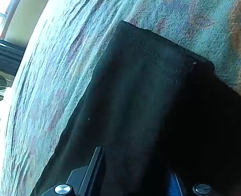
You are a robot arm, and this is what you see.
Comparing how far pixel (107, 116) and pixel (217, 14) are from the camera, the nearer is pixel (217, 14).
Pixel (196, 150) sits 11 cm from the camera.
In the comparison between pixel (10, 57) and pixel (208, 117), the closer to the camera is pixel (208, 117).
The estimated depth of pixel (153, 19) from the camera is 18 cm.
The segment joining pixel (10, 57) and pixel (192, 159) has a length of 327 cm.
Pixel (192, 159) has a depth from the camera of 11 cm.
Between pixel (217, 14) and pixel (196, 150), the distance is 9 cm.
